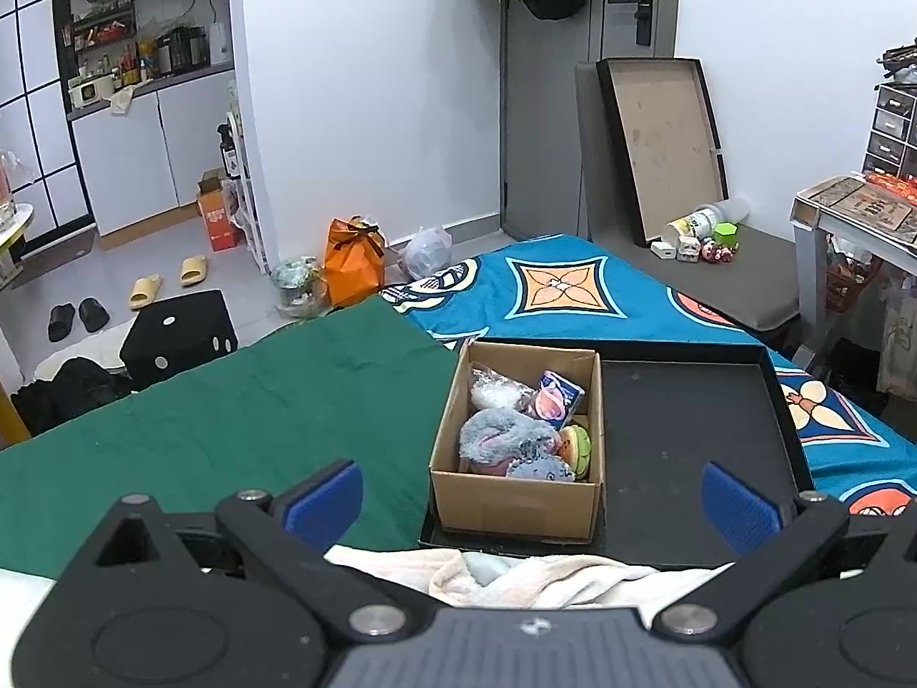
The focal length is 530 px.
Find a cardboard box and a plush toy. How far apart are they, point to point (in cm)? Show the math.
Cardboard box: at (471, 503), depth ≈ 45.4 cm
Plush toy: at (495, 438), depth ≈ 51.5 cm
Offset across the image ≈ 5.1 cm
Depth offset = 51.5 − 45.4 = 6.1 cm
Straight-line distance = √(offset across the image² + depth offset²) = √(5.1² + 6.1²) = 8.0 cm
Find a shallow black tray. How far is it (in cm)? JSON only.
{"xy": [682, 406], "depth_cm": 65.2}
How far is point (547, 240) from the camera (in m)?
1.03
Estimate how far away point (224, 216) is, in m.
1.93
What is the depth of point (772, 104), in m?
1.05
